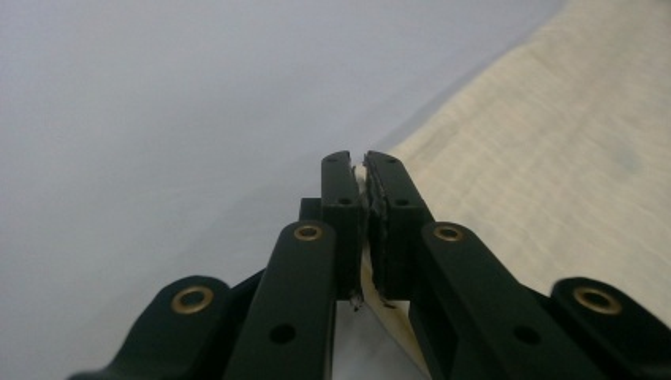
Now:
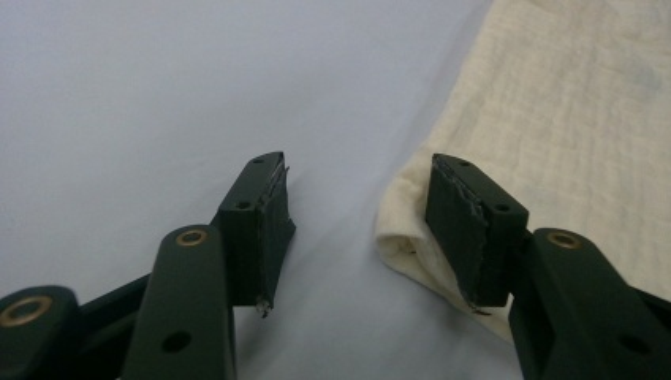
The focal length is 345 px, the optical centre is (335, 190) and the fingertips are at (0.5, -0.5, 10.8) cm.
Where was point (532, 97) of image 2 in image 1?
[505, 141]
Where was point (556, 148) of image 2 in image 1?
[511, 190]
